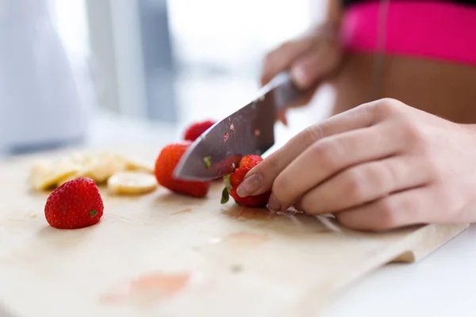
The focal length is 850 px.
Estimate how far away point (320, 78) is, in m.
0.813
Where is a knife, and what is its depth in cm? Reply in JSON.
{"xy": [239, 134], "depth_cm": 59.9}
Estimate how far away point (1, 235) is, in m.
0.564
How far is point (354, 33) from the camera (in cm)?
81.0
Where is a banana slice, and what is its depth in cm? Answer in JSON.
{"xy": [51, 173], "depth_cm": 65.8}
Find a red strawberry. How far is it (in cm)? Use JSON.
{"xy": [74, 204], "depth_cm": 56.0}
